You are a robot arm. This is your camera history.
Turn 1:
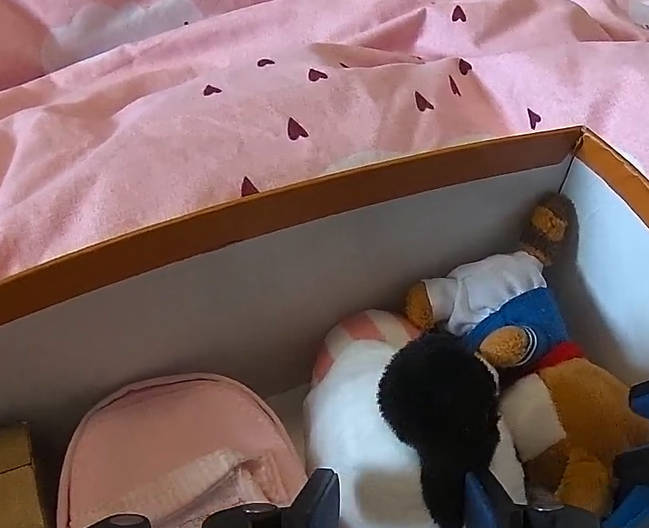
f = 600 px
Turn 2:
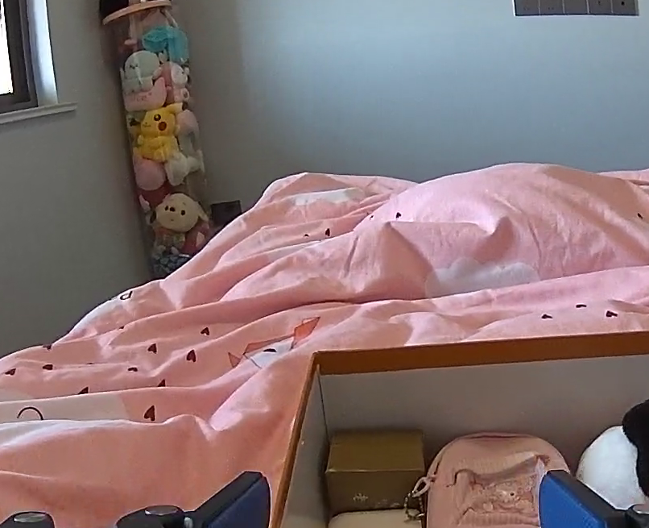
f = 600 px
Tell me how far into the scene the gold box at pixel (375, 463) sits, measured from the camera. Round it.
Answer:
~34 centimetres.
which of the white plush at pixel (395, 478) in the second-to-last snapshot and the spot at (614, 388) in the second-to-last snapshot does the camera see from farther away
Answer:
The spot at (614, 388) in the second-to-last snapshot.
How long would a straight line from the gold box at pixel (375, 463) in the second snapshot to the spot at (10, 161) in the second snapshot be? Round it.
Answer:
~161 centimetres.
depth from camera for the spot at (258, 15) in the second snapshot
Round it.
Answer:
~208 centimetres.
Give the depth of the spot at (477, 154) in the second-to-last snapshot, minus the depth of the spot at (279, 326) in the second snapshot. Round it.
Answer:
-44 centimetres.
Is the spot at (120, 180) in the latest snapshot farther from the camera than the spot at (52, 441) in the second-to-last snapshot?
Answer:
Yes.
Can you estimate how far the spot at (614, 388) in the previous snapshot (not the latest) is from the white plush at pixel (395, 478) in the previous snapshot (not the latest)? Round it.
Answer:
~9 centimetres.
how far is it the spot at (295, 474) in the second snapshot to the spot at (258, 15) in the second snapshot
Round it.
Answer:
~209 centimetres.
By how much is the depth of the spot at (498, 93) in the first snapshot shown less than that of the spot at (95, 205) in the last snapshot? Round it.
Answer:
159 centimetres.
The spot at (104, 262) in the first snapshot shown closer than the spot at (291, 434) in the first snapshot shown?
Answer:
Yes.
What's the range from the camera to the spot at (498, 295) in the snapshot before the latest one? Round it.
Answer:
~22 centimetres.
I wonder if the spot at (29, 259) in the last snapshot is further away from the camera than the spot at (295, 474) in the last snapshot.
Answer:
Yes.
